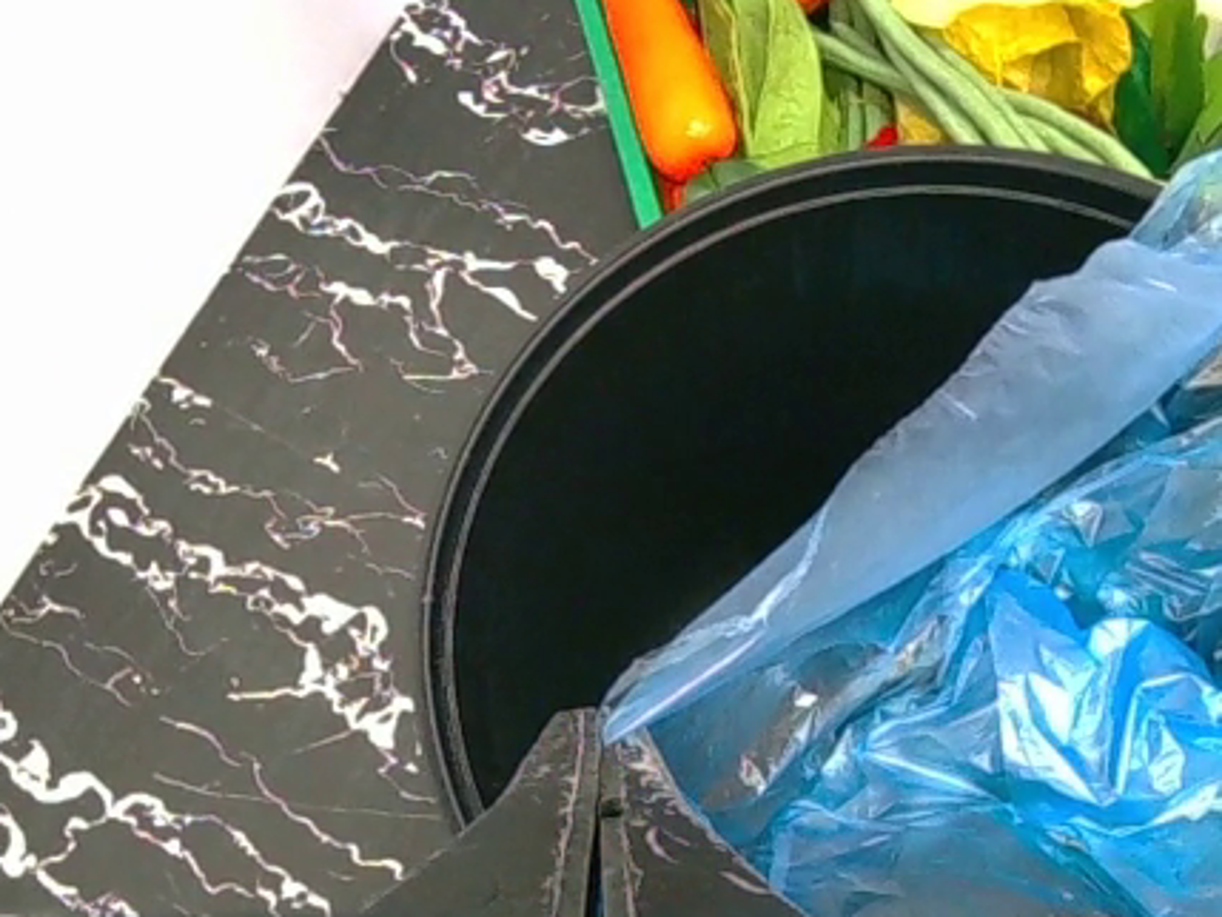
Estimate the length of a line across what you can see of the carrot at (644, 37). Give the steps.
Real size ≈ 3.8 cm
Opposite edges: (616, 47), (689, 22)
Apparent size = sqrt((689 - 616)^2 + (47 - 22)^2) = 77 px
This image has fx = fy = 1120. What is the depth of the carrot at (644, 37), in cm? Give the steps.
Depth = focal length * real size / apparent size = 1120 * 3.8 / 77 = 55.3 cm
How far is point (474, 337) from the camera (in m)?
0.61
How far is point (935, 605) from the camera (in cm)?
22.8
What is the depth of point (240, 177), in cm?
63.8
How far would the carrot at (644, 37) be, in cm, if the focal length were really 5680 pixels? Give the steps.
Depth = focal length * real size / apparent size = 5680 * 3.8 / 77 = 280.3 cm
